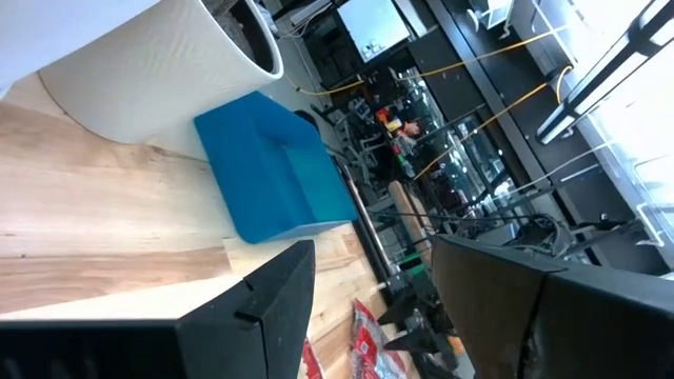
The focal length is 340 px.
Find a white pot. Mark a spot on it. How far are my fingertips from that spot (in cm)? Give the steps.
Where the fingertips would meet: pixel (370, 252), depth ~ 11.0 cm
White pot: pixel (164, 68), depth ~ 21.8 cm
Ahead = object depth - fingertip depth = 21.8 - 11.0 = 10.8 cm
Right of the fingertips ~ -12.3 cm
Down from the fingertips ~ -9.9 cm
Total distance = sqrt(ahead**2 + right**2 + down**2) = sqrt(10.8**2 + (-12.3)**2 + (-9.9)**2) = 19.1 cm
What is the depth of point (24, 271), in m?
0.175
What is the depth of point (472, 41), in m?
3.122
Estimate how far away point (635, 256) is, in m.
2.711
